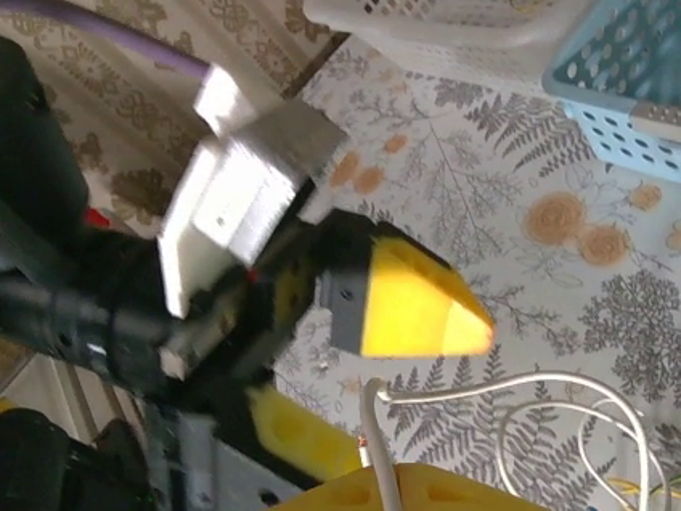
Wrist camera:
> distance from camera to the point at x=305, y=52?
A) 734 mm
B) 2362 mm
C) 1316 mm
A
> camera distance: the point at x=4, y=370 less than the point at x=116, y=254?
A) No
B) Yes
A
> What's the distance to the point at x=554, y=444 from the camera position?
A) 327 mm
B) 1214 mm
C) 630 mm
A
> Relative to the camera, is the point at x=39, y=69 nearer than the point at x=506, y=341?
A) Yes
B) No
B
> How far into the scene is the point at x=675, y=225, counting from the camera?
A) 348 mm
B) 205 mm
A
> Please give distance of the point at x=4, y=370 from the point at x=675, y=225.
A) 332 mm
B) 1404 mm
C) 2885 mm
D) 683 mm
D
